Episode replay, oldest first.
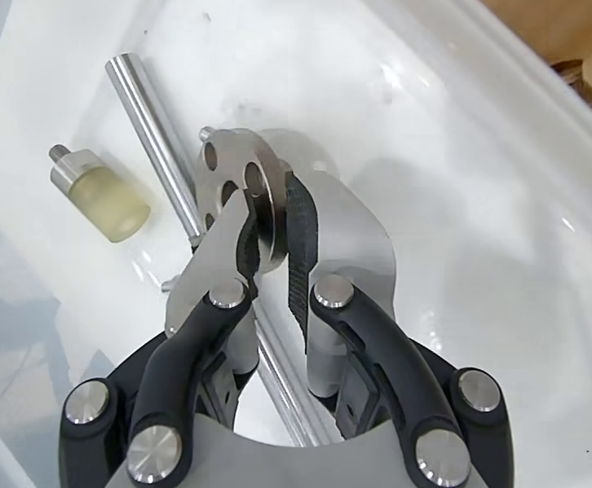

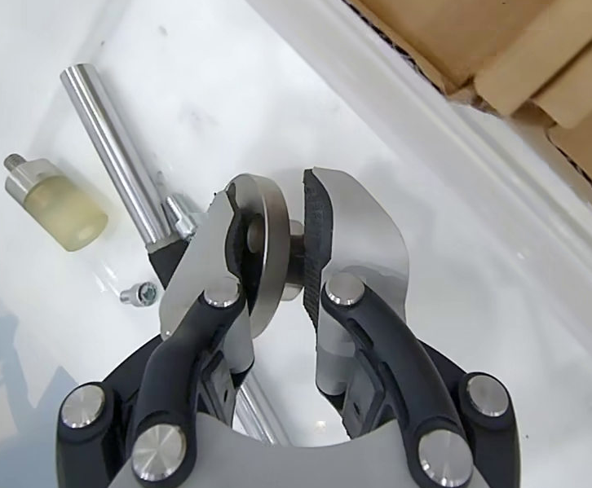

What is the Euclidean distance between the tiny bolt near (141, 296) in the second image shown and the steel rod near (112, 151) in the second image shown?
7.5 cm

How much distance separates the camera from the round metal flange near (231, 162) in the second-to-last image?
12.6 cm

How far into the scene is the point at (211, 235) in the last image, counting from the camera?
10.4 cm

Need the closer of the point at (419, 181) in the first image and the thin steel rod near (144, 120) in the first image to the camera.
The point at (419, 181) in the first image

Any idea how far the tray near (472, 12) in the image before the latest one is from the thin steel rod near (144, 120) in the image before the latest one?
14.2 cm

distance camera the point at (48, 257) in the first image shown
25.0 cm

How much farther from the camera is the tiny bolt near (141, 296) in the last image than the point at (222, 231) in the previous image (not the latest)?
10.8 cm

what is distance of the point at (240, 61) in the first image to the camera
15.5 cm

